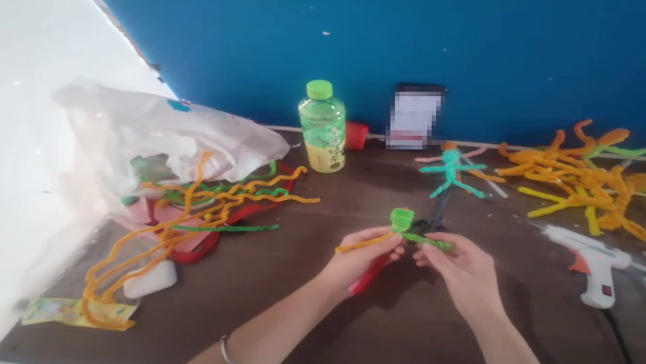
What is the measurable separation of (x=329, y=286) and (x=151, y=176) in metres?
0.341

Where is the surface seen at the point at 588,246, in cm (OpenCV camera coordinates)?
(36.0, 11.6, 37.3)

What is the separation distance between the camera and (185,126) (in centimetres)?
42.5

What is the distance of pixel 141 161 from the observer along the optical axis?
47.0 centimetres

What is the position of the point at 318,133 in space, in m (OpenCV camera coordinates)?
(-0.006, -0.088, 0.393)

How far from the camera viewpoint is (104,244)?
1.488ft

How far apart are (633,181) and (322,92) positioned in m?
0.552

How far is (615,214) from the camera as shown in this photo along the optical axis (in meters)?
0.393

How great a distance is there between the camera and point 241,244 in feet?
1.448

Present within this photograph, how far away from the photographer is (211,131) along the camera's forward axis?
1.456 ft

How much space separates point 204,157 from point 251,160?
0.068 metres

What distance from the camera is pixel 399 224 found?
0.353 metres

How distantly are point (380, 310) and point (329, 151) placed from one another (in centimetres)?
28.5

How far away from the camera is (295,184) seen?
1.630 ft

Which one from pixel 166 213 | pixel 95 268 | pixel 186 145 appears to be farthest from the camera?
pixel 166 213

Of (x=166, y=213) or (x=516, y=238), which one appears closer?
(x=516, y=238)

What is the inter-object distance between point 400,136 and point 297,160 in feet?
0.636

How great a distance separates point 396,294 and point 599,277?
260mm

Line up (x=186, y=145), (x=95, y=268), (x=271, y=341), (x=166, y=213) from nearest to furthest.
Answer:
(x=271, y=341), (x=95, y=268), (x=186, y=145), (x=166, y=213)

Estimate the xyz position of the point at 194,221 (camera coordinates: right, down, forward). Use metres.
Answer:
(-0.184, 0.075, 0.451)

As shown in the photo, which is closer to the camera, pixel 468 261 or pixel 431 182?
pixel 468 261

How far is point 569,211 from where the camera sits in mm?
431
